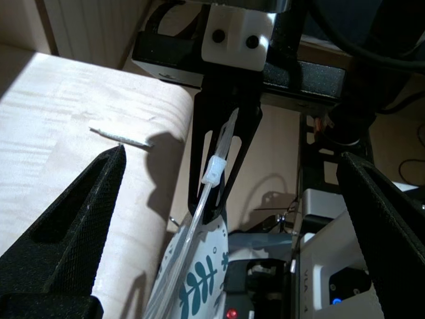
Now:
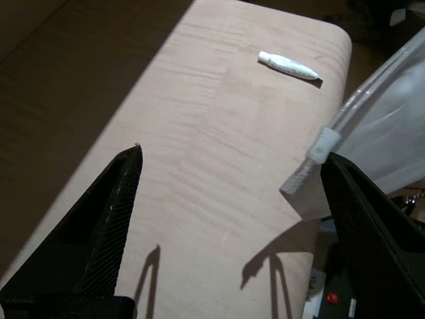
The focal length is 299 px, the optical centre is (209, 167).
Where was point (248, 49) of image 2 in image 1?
[82, 116]
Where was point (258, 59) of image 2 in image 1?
[90, 127]
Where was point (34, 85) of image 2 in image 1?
out of view
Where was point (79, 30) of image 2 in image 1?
out of view
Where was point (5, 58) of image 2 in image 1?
out of view
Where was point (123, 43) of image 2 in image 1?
out of view
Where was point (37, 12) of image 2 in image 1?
out of view
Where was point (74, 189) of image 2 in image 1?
out of view
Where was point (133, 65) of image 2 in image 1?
out of view
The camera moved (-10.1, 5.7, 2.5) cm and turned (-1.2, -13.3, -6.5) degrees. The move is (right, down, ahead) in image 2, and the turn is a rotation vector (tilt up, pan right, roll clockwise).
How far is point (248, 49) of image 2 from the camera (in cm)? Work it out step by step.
Same point in image 1: (82, 116)
Lens distortion: small
Corrected for the turn = (82, 116) rotated by (1.2, 13.3, 6.5) degrees = (164, 104)
Disparity in x = 164 - 248 = -84 px
Pixels from centre = 164 - 209 = -45 px
Depth = (focal length * move right - pixels from centre * move ahead) / disparity = (299 * (-10.1) - (-45) * 2.5) / (-84) = (-3019.9 - (-112.5)) / (-84) = -2907.4 / (-84) = 34.6 cm
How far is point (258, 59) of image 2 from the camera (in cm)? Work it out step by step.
Same point in image 1: (90, 127)
Lens distortion: small
Corrected for the turn = (90, 127) rotated by (1.2, 13.3, 6.5) degrees = (170, 114)
Disparity in x = 170 - 258 = -88 px
Pixels from centre = 170 - 209 = -39 px
Depth = (focal length * move right - pixels from centre * move ahead) / disparity = (299 * (-10.1) - (-39) * 2.5) / (-88) = (-3019.9 - (-97.5)) / (-88) = -2922.4 / (-88) = 33.2 cm
